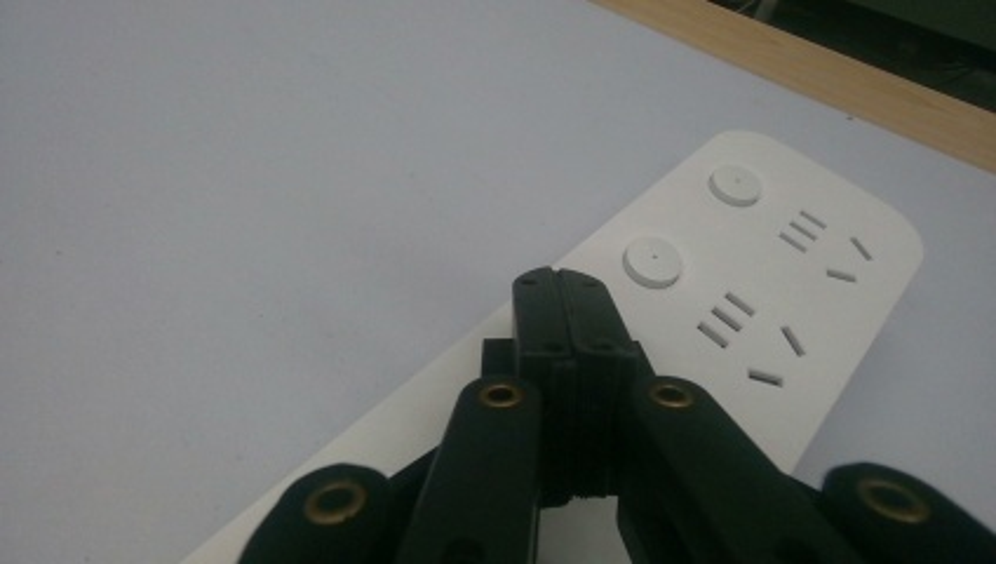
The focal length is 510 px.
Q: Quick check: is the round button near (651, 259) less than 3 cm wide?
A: Yes
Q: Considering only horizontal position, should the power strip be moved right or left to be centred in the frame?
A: left
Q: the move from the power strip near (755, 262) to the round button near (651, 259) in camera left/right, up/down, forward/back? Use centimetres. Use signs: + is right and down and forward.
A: (-2.9, 0.0, -0.6)
